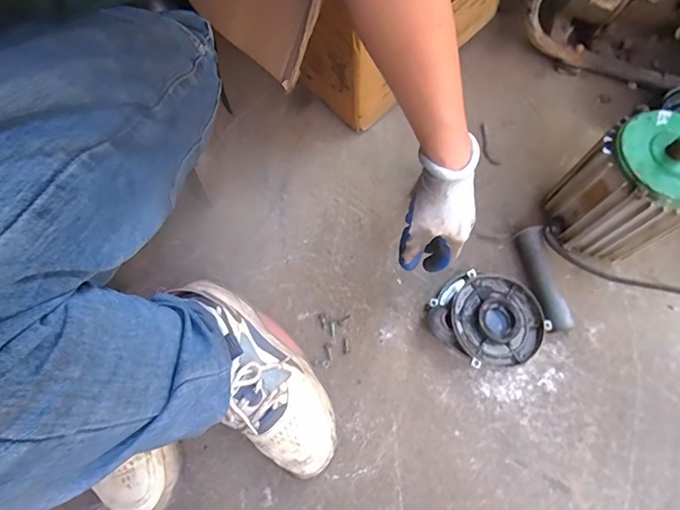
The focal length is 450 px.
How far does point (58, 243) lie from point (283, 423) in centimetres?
36.4

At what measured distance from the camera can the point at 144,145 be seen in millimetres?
301

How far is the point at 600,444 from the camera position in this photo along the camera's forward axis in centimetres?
58.2

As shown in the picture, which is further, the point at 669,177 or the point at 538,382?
the point at 538,382

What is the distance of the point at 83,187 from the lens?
0.794ft

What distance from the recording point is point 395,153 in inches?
28.99

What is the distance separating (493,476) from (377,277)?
0.298 m

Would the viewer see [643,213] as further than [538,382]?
No

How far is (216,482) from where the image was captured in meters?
0.555

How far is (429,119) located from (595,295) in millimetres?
424

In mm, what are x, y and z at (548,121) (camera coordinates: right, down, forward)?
(360, -230, 769)

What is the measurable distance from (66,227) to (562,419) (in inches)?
24.16

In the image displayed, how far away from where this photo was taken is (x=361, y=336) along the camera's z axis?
0.626 m

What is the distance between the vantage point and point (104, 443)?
10.19 inches

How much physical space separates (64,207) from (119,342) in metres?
0.087

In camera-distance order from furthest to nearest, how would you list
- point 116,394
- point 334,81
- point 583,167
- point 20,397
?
point 334,81
point 583,167
point 116,394
point 20,397

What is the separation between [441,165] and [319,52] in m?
0.304

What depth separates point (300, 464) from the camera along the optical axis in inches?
20.65

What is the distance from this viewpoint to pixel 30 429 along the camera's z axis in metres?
0.197

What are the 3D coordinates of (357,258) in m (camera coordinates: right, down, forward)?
(0.026, 0.006, 0.665)

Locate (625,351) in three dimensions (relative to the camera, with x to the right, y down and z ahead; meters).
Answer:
(0.400, 0.135, 0.625)

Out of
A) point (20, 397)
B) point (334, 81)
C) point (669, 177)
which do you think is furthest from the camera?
point (334, 81)

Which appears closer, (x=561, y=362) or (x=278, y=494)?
(x=278, y=494)
